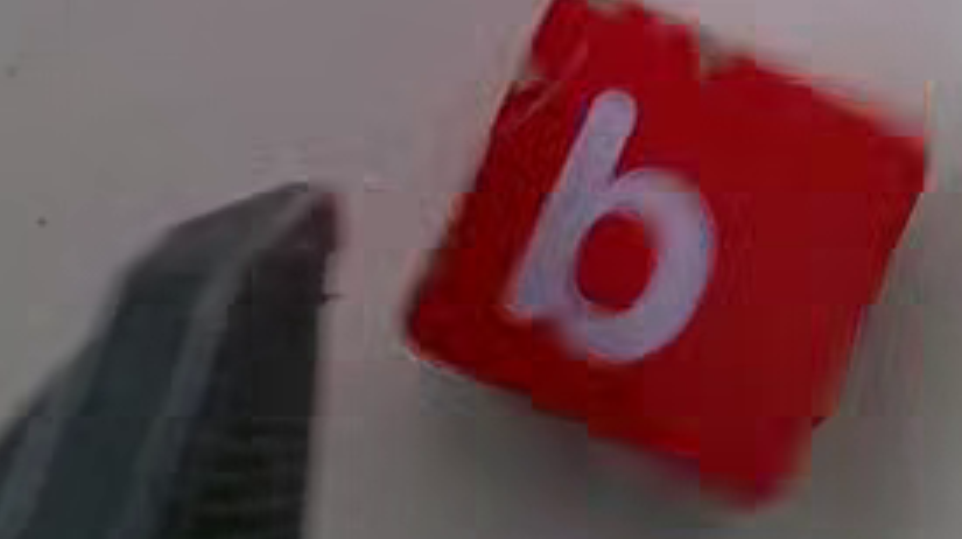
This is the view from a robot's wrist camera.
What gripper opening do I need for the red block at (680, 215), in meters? 0.03 m
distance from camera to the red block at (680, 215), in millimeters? It's about 98 mm away.
